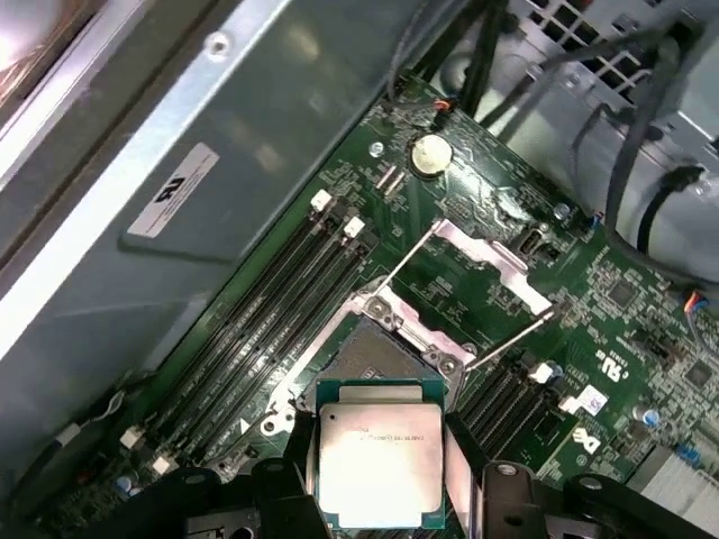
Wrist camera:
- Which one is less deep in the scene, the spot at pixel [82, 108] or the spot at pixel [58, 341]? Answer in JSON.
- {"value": "spot at pixel [82, 108]"}
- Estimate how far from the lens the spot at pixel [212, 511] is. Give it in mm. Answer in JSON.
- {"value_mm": 95}
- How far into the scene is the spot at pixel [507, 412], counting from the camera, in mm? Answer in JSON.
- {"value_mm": 227}
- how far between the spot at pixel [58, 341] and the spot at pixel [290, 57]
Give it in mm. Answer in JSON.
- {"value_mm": 102}
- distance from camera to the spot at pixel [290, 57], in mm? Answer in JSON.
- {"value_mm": 121}
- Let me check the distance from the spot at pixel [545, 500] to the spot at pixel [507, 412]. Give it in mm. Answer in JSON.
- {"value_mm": 127}
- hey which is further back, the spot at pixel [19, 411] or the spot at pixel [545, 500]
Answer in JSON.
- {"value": "spot at pixel [19, 411]"}
